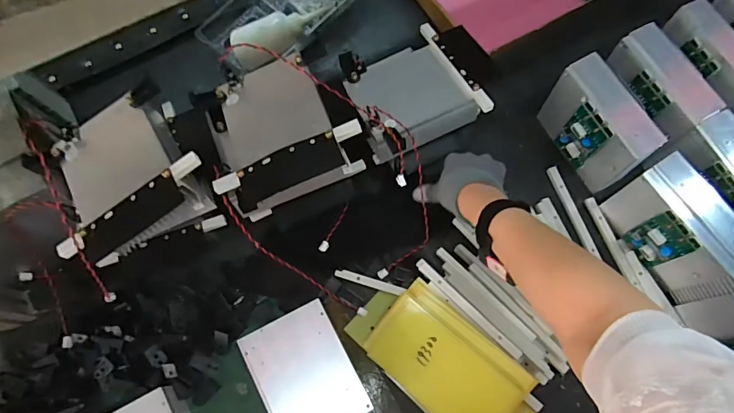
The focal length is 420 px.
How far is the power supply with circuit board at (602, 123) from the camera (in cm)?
61.2
